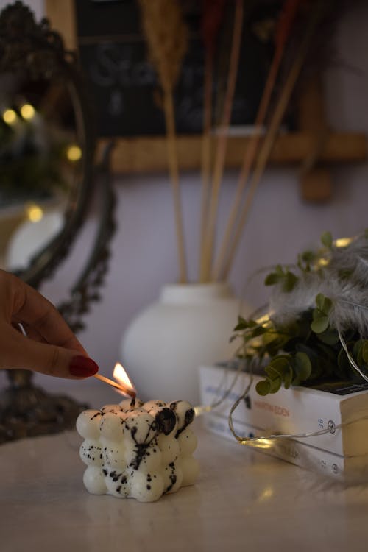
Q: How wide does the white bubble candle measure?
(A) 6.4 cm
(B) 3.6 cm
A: A
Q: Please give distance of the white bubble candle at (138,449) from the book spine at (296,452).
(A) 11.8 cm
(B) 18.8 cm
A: A
